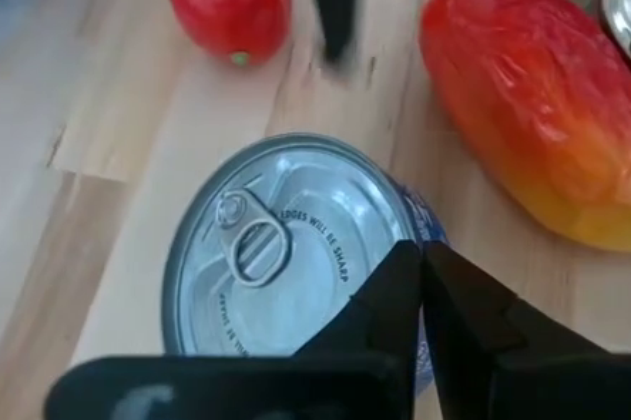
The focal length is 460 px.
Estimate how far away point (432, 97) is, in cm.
20.0
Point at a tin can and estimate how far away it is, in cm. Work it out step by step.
Position in the image: (299, 217)
Endpoints: (162, 328), (380, 169)
Apparent size = √((380 − 162)² + (328 − 169)²) = 270 px
Physical size ≈ 7.5 cm
Depth = focal length × physical size ÷ apparent size = 460 × 7.5 ÷ 270 = 12.8 cm
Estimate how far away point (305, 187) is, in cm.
12.8
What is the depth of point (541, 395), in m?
0.046
